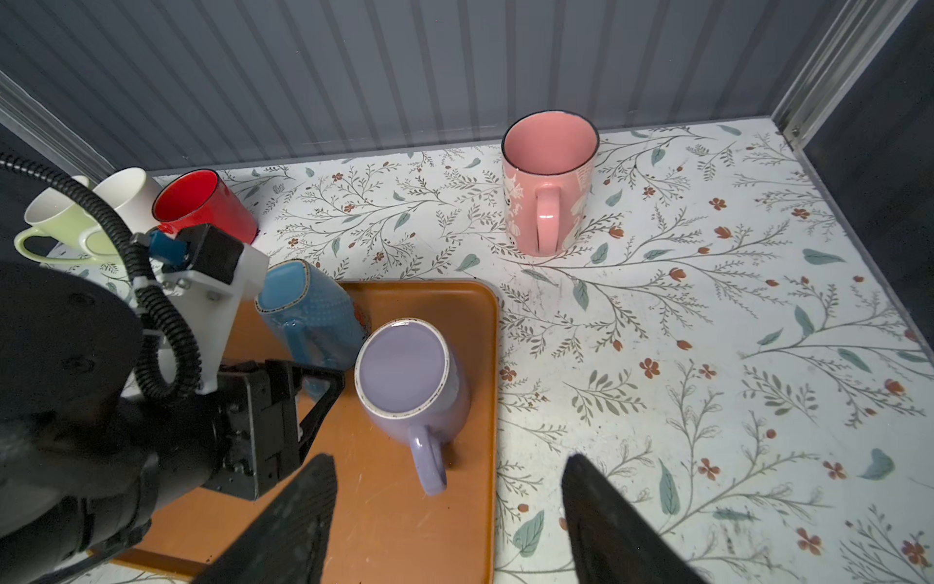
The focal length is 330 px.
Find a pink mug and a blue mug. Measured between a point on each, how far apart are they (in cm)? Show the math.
Pink mug: at (552, 140), depth ≈ 33.8 cm
Blue mug: at (313, 315), depth ≈ 28.3 cm
Difference in the image plane ≈ 27.8 cm
Depth difference = 33.8 − 28.3 = 5.5 cm
Total distance = √(difference in the image plane² + depth difference²) = √(27.8² + 5.5²) = 28.3 cm
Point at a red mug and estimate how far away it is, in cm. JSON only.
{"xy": [215, 208], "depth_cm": 41.5}
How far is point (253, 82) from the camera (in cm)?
50.0
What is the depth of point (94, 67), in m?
0.51
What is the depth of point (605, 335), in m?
0.32
